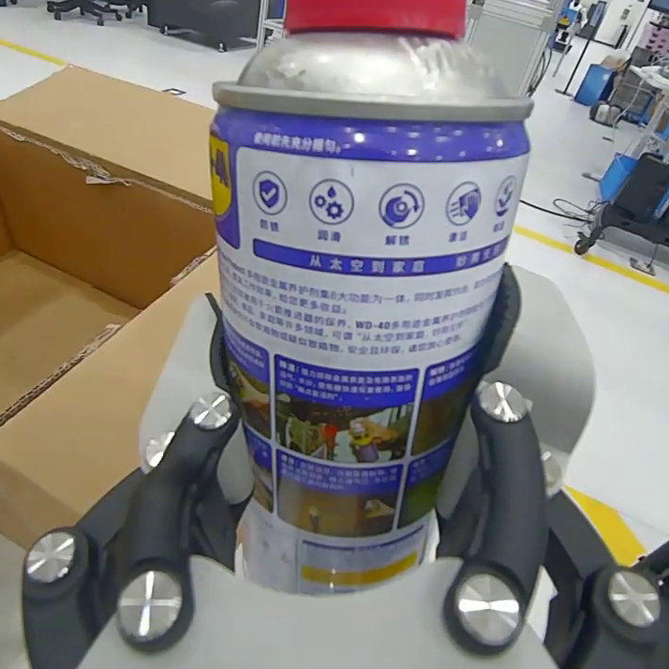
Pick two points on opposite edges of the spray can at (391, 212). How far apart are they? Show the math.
True span ~ 5.6 cm
Edges: (212, 202), (514, 219)
Span in the image = sqrt((514 - 212)**2 + (219 - 202)**2) = 302 px
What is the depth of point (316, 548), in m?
0.106
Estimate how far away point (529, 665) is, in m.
0.052
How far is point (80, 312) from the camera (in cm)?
45.2
